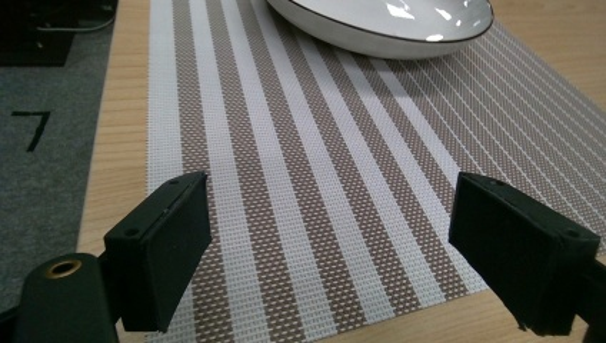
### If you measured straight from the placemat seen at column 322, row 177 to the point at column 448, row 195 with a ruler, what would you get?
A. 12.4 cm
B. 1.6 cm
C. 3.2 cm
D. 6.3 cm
D

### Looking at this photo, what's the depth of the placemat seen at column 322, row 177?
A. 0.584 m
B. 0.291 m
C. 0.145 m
C

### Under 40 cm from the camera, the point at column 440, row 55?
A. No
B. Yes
B

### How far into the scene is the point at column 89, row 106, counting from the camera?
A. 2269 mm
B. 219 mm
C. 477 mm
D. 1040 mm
D

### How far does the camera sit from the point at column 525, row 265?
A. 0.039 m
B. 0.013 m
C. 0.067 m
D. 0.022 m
C

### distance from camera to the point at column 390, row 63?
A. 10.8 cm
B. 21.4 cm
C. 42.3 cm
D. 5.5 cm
B

